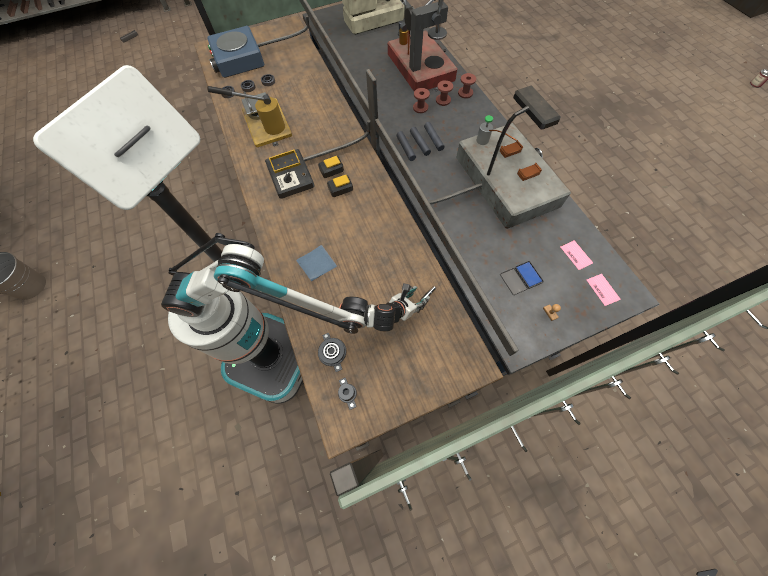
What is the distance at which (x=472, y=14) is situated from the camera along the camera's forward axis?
374.5 cm

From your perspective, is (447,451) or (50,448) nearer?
(447,451)

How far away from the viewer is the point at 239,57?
1978mm

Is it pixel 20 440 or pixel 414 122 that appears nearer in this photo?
pixel 414 122

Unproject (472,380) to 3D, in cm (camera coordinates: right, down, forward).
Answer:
(33.1, 34.6, 128.3)

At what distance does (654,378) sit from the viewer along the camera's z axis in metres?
2.117

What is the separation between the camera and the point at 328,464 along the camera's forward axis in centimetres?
196.8

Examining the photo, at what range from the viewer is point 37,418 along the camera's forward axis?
2.115m

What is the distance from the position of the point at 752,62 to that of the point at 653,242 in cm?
254.1

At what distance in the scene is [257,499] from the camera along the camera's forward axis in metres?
1.906

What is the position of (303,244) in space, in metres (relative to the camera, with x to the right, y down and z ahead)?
(-0.364, -0.196, 1.550)

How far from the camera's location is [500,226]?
156.2 centimetres

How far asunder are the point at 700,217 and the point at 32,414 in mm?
4773

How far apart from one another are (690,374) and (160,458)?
10.617 ft

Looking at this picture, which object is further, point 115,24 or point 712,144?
point 115,24

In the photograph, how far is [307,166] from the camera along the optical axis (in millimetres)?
1741

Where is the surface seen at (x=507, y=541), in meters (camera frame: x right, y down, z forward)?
(0.646, 1.326, 1.795)

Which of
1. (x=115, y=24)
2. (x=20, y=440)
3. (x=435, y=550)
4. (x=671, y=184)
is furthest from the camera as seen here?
(x=115, y=24)

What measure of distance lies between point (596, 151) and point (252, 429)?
11.042 feet

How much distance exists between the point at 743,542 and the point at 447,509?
1517mm

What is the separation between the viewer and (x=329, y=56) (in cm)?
210.5

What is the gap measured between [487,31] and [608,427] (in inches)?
152.53

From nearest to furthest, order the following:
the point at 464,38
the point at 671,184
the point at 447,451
1. the point at 447,451
2. the point at 671,184
3. the point at 464,38
